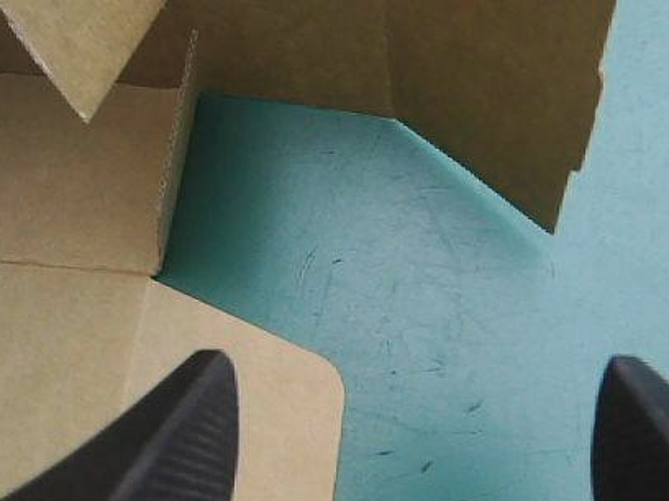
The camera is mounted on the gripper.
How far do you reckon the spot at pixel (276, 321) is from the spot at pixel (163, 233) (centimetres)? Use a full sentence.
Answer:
As the crow flies, the spot at pixel (276, 321) to the spot at pixel (163, 233) is 6.6 centimeters.
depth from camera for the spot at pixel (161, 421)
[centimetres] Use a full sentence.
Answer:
The spot at pixel (161, 421) lies at roughly 9.9 centimeters from the camera.
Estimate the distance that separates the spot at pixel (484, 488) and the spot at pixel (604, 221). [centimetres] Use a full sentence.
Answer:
A string stretched from the spot at pixel (484, 488) to the spot at pixel (604, 221) would measure 13.3 centimeters.
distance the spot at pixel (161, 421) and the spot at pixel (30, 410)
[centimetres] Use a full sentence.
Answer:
As the crow flies, the spot at pixel (161, 421) to the spot at pixel (30, 410) is 31.0 centimeters.
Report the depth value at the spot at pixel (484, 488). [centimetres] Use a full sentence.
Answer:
From the viewpoint of this photo, the spot at pixel (484, 488) is 35.1 centimeters away.
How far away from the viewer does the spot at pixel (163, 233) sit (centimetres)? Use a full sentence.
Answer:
The spot at pixel (163, 233) appears at a camera distance of 37.9 centimeters.
